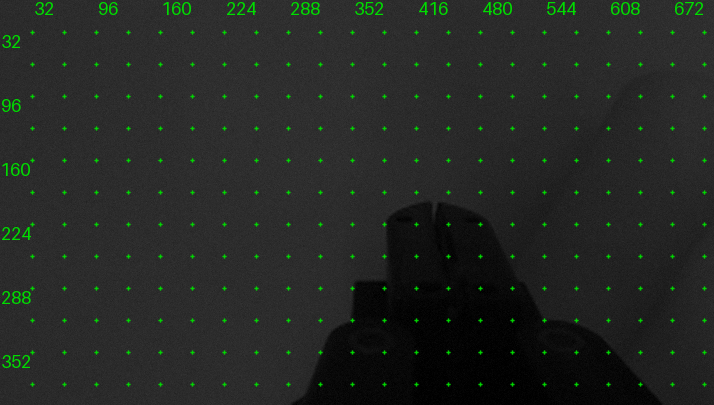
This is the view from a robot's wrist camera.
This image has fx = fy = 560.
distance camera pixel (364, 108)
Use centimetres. 13.2 cm
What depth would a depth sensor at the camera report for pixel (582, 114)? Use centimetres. 13.5 cm
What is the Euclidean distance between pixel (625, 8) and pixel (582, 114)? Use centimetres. 3.3 cm
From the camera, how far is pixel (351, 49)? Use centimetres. 13.5 cm
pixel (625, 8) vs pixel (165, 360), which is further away Pixel (625, 8)
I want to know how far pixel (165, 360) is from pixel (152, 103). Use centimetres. 5.7 cm
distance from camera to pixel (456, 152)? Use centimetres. 13.1 cm
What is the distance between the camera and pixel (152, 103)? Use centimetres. 13.0 cm
